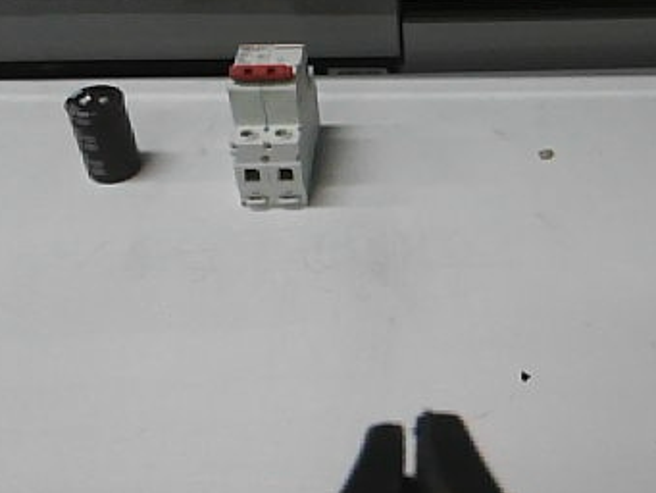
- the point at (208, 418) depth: 402 mm
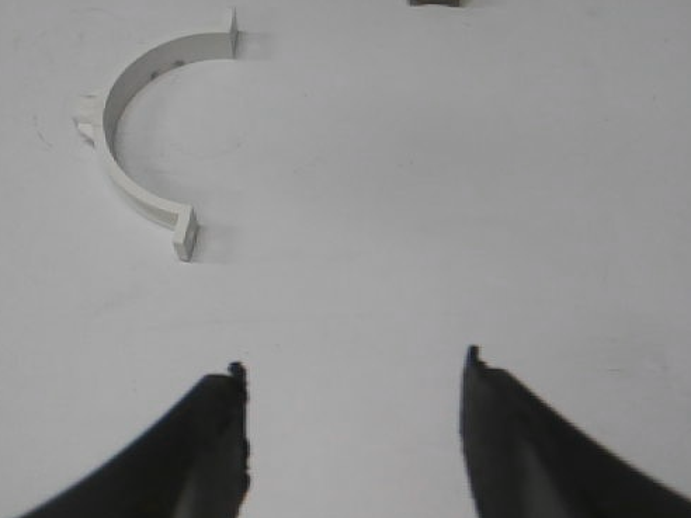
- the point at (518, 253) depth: 352 mm
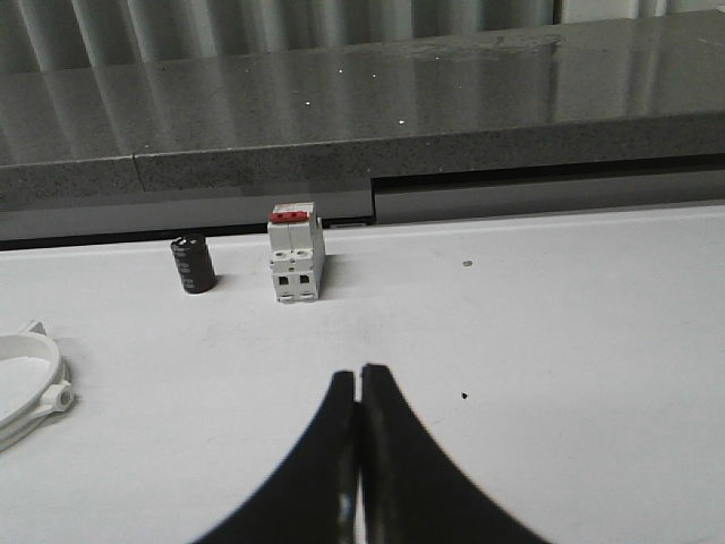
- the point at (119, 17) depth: 1089 mm
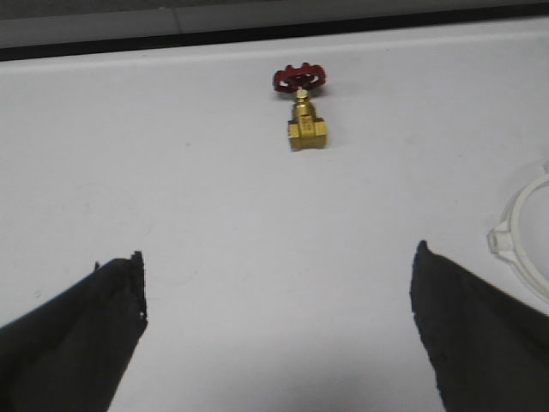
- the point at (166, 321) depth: 343 mm
